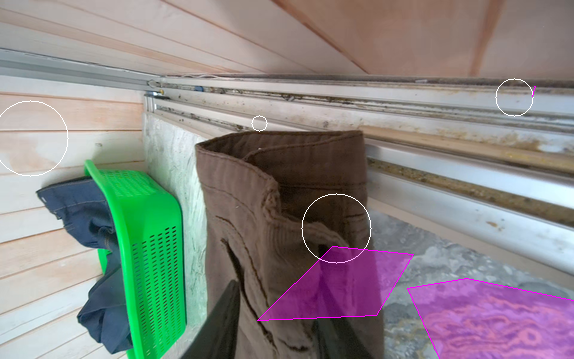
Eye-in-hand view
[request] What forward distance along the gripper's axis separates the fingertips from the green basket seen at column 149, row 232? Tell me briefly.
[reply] Around 0.171 metres forward.
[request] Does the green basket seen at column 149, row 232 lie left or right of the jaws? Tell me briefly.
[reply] Left, that's it.
